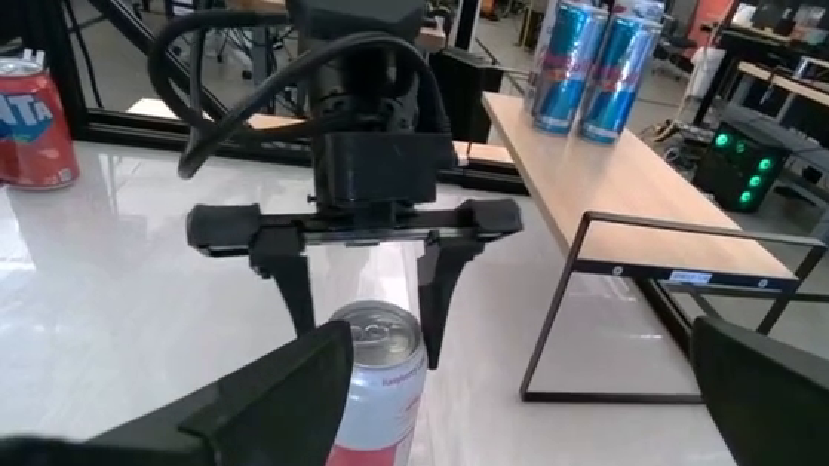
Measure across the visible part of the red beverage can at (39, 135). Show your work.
Physical size ≈ 12.4 cm
Endpoints: (39, 64), (39, 189)
Apparent size = 189 - 64 = 125 px
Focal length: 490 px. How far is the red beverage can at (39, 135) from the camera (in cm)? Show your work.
Distance from the camera = focal length * physical size / apparent size = 490 * 12.4 / 125 = 48.6 cm
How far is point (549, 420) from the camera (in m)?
0.40
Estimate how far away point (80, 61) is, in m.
0.60
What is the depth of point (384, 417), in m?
0.27
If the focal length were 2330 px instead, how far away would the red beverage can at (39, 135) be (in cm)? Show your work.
Distance from the camera = focal length * physical size / apparent size = 2330 * 12.4 / 125 = 231.1 cm
